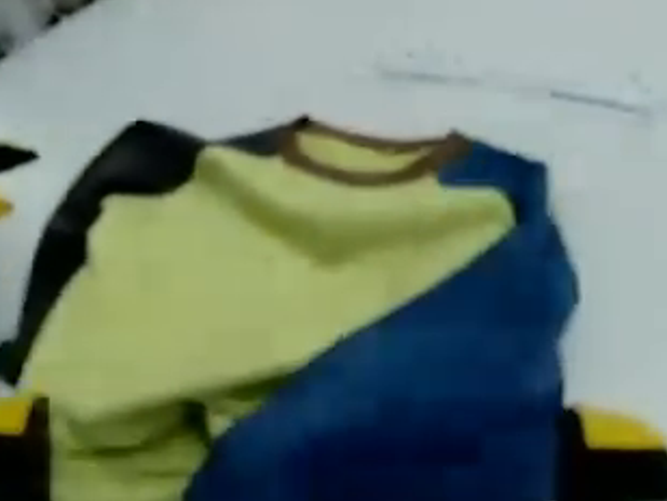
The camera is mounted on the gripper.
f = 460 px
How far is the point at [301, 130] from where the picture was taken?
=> 34.3 cm
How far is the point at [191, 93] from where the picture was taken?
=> 47.1 cm
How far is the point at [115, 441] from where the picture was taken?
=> 17.3 cm
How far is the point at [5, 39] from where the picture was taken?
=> 394.1 cm
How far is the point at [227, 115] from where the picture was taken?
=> 40.9 cm
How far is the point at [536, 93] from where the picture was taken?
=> 32.3 cm
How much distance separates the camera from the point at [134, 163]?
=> 32.6 cm
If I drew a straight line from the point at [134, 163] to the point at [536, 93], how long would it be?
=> 32.5 cm
